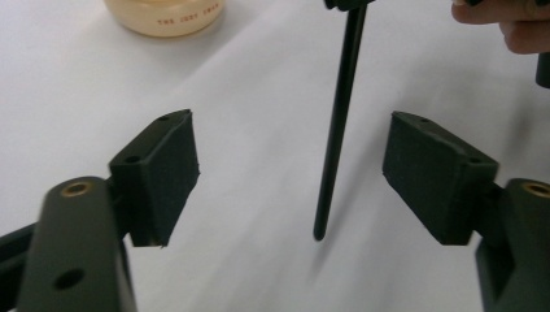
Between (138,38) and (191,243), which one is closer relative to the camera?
(191,243)

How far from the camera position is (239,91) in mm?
218

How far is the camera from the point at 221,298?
0.485 ft

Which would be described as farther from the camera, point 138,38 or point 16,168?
point 138,38

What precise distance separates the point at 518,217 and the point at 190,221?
0.15m

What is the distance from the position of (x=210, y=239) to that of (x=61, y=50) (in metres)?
0.20

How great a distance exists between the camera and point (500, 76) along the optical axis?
0.25 m

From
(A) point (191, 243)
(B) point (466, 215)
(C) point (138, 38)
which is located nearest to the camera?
(B) point (466, 215)

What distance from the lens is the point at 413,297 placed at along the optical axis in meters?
0.16

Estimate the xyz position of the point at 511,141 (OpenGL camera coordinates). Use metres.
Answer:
(0.183, 0.012, -0.216)

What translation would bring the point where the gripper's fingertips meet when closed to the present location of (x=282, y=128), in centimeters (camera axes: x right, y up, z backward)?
(0.0, 1.6, -9.7)

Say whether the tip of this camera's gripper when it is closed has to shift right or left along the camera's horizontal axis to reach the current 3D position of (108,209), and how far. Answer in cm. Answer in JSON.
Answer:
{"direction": "left", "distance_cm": 4.5}

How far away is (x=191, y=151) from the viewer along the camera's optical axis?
10.9 cm

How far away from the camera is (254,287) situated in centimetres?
15.2

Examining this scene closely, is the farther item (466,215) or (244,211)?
(244,211)

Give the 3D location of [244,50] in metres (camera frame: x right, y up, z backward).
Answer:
(-0.026, 0.091, -0.241)

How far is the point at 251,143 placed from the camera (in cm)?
19.6

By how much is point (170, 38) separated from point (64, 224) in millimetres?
216

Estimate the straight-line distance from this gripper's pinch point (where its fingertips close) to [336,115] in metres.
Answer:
0.03

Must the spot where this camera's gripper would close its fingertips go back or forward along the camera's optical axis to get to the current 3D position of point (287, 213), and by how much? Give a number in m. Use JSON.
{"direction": "forward", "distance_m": 0.066}

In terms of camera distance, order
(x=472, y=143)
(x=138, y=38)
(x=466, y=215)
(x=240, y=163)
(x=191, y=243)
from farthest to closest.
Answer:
1. (x=138, y=38)
2. (x=472, y=143)
3. (x=240, y=163)
4. (x=191, y=243)
5. (x=466, y=215)

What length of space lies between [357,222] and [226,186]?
0.09 metres

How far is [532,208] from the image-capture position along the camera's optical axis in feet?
0.21

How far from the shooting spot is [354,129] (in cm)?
20.9

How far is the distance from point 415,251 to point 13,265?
0.593ft

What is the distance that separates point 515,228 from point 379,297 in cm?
11.1

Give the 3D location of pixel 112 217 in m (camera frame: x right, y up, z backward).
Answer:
(-0.038, -0.014, -0.065)
